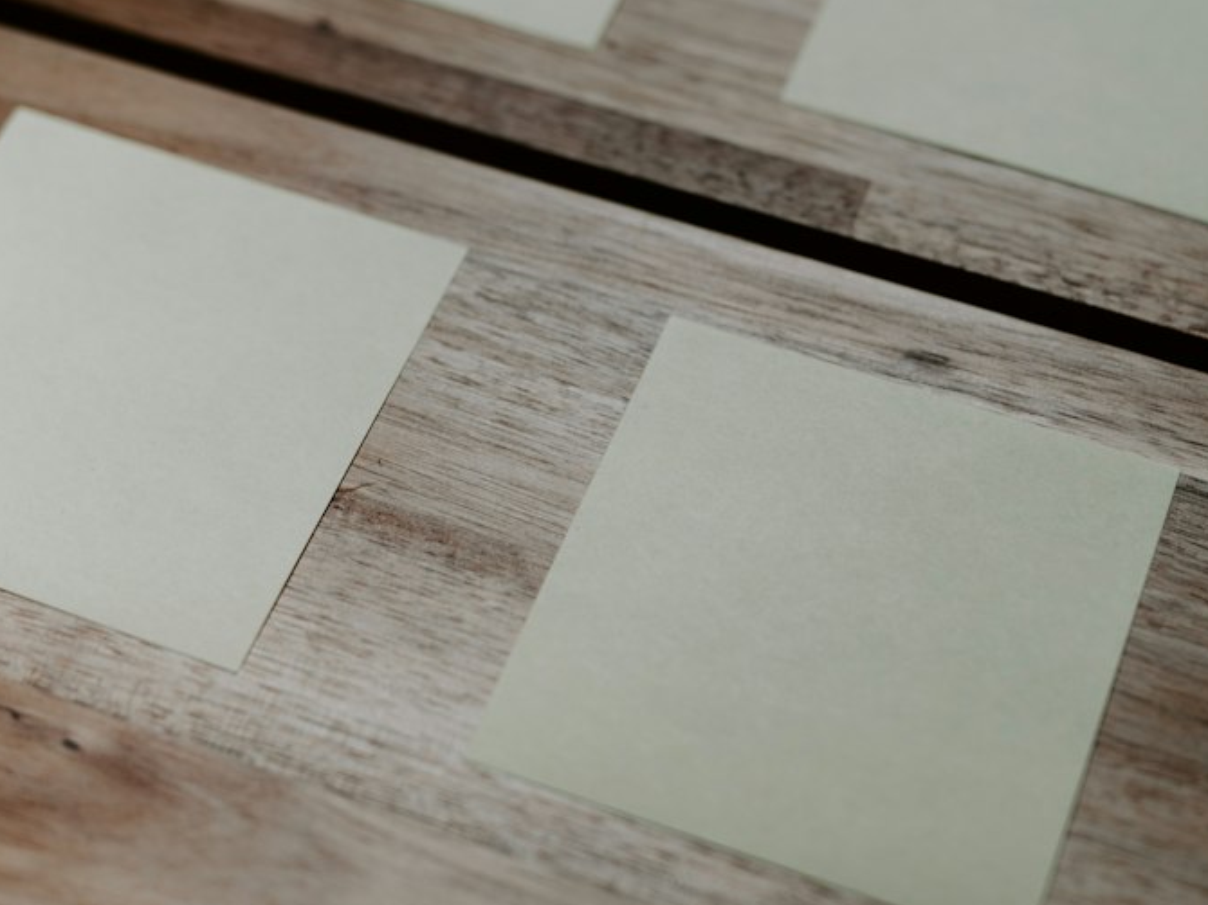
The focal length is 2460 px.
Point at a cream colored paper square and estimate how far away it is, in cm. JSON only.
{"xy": [119, 386], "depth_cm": 35.2}
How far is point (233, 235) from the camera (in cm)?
36.4
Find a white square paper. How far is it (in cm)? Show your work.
Position in the image: (837, 624)
Edges: (547, 586), (1113, 667)
Size in pixels = √((1113 − 547)² + (667 − 586)²) = 572 px
Physical size ≈ 7.6 cm
Depth = focal length × physical size / size in pixels = 2460 × 7.6 / 572 = 32.7 cm
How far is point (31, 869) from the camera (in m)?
0.314
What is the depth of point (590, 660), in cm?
32.4
